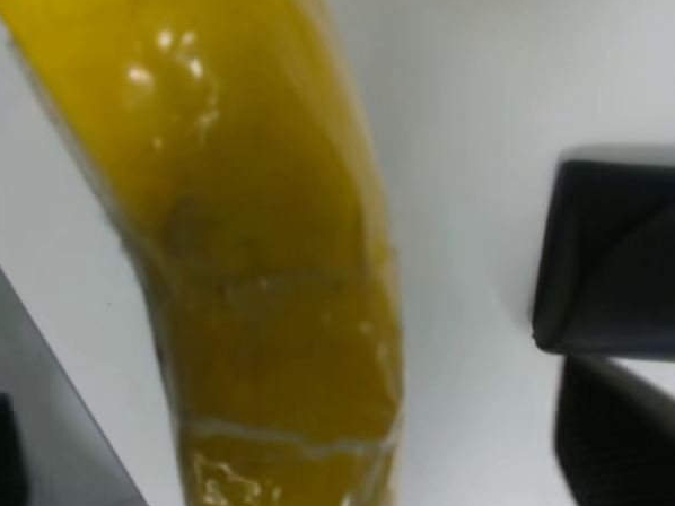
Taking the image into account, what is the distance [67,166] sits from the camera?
28.6 cm

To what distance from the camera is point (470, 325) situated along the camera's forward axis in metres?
0.279

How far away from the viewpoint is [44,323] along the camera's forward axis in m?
0.298

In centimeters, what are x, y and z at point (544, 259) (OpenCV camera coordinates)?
(8.1, 0.2, 27.0)

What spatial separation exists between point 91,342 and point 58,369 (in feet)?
0.085

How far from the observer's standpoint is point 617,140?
261mm

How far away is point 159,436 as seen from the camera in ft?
0.988

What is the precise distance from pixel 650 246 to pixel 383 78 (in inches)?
4.57

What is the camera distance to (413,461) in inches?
11.44

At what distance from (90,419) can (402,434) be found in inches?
5.50

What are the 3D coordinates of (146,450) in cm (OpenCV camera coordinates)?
(-8.3, 8.6, 30.3)

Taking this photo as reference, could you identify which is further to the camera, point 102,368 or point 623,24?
point 102,368

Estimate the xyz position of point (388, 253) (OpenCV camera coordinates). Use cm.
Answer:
(2.0, 0.0, 27.4)

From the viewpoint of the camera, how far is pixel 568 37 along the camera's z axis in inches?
10.09

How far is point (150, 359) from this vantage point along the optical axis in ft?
0.971

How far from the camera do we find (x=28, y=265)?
0.295 m

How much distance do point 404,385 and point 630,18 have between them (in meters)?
0.163

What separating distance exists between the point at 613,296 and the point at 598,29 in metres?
0.097

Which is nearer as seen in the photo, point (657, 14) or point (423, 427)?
point (657, 14)

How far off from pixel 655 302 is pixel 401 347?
0.309 ft
